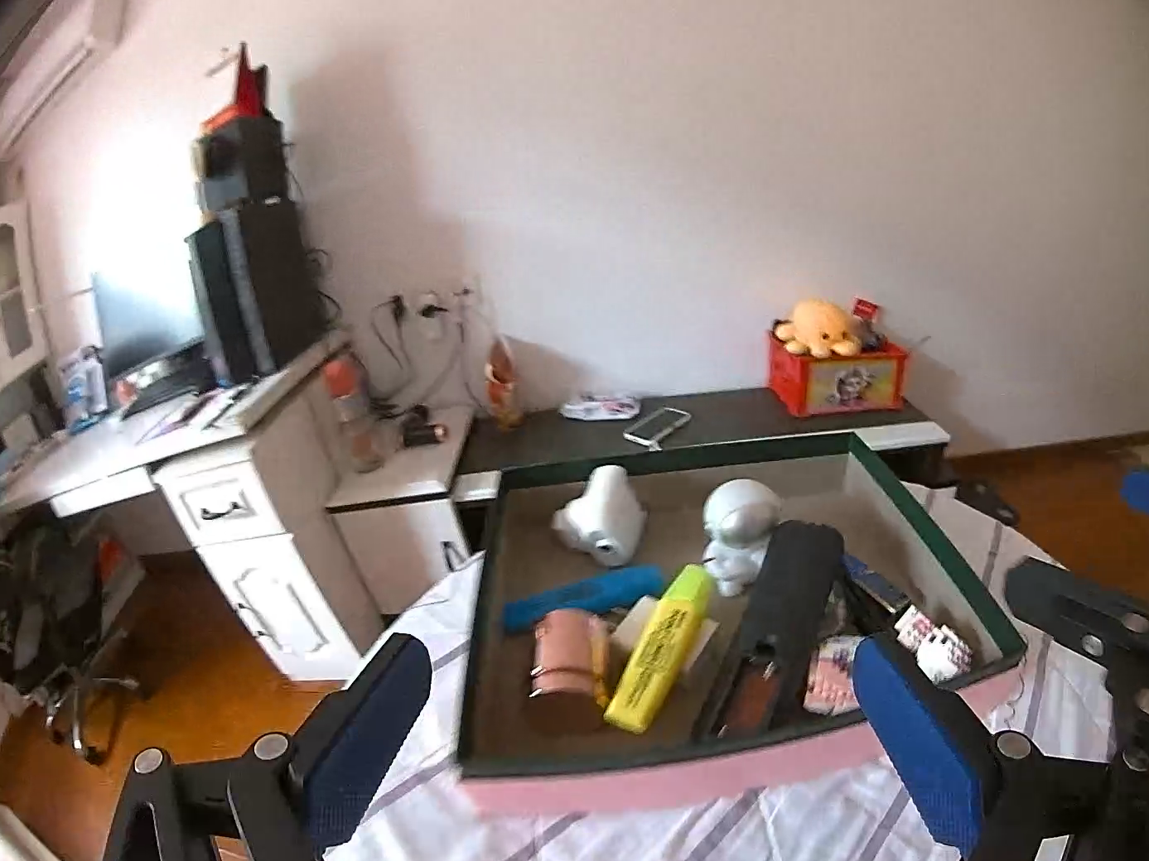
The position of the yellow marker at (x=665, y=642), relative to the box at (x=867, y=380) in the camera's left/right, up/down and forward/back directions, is 55cm left, 34cm down and 89cm back.
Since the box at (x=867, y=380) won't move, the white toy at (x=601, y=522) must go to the right in the image to meet it.
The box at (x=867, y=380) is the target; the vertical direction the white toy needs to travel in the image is up.
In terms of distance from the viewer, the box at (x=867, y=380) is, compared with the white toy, farther.
